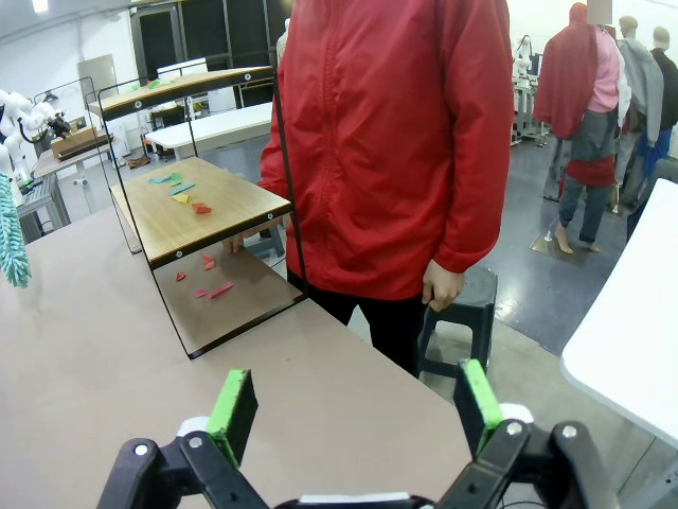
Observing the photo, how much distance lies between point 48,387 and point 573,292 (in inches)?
86.93

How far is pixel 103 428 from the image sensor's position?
1.273 feet

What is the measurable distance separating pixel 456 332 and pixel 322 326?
1220mm

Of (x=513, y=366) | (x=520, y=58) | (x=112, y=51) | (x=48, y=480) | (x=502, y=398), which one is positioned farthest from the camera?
(x=112, y=51)

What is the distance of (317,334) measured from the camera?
525 mm

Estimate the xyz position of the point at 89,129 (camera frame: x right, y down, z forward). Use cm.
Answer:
(-163.5, -87.9, 200.6)

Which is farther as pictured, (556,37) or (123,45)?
(123,45)

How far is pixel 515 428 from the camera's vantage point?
3.46 inches

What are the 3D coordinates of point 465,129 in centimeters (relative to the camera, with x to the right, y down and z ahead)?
(17.0, -18.1, 47.3)

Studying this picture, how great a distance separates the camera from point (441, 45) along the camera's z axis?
1.434 feet

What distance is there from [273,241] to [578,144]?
197.9cm

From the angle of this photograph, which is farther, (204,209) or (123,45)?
(123,45)

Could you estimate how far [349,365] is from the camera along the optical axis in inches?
18.60

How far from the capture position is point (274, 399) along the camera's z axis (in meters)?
0.432

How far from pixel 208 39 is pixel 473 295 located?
6284 mm

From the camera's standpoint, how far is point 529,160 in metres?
3.628

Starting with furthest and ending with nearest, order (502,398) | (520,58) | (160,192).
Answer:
(520,58)
(502,398)
(160,192)

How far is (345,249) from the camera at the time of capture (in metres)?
0.621

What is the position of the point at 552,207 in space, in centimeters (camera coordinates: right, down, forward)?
(168.9, -45.3, 268.0)

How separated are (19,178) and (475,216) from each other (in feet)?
9.895

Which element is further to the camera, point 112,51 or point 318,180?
point 112,51

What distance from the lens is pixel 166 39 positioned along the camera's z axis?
4.869 m

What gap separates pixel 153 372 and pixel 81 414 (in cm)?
12.5
